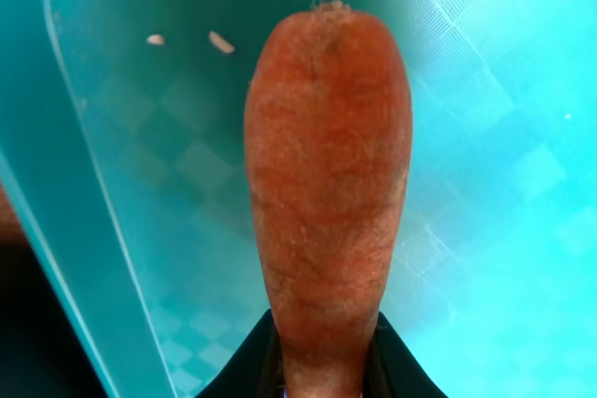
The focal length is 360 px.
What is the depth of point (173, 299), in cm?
12.3
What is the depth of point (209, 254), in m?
0.113
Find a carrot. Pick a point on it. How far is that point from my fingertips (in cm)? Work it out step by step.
Where the fingertips would meet: pixel (320, 327), depth ≈ 9.5 cm
Carrot: pixel (328, 100), depth ≈ 5.7 cm
Ahead = object depth − fingertip depth = 5.7 − 9.5 = -3.8 cm
Right of the fingertips ≈ 0.2 cm
Down from the fingertips ≈ -5.0 cm
Straight-line distance = √(ahead² + right² + down²) = √((-3.8)² + 0.2² + (-5.0)²) = 6.3 cm
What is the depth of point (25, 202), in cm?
8.8
